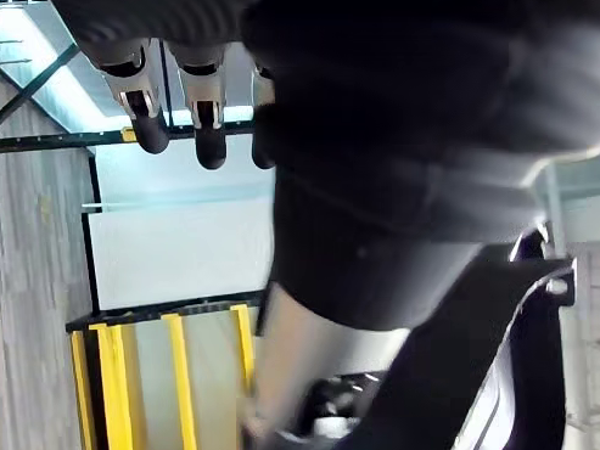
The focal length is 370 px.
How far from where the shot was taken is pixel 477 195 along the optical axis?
0.067m

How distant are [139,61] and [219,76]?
2.7 cm

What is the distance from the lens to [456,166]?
0.214 feet

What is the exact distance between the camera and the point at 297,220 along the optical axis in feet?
0.269

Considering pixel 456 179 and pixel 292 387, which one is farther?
pixel 292 387

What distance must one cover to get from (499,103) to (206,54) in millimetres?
77

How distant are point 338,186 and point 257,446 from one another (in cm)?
9.0

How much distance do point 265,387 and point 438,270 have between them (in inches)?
2.29

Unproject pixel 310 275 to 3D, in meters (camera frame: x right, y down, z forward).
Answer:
(0.002, 0.012, 0.083)

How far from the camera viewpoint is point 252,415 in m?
0.112

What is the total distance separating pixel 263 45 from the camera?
6.5 cm

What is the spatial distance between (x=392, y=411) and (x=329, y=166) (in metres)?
0.094

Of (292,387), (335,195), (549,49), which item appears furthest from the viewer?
(292,387)

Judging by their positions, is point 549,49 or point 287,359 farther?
point 287,359

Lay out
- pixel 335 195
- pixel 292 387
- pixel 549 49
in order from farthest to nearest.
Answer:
pixel 292 387 → pixel 335 195 → pixel 549 49

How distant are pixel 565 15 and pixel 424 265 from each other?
4.8 cm

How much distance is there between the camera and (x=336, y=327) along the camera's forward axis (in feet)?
0.276

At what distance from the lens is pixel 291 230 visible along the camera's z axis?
8.3cm

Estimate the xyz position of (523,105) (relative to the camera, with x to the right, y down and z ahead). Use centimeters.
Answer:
(3.5, -1.9, 5.8)

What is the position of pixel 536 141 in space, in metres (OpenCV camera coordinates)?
(0.039, -0.014, 0.062)

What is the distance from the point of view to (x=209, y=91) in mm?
137

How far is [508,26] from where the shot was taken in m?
0.051
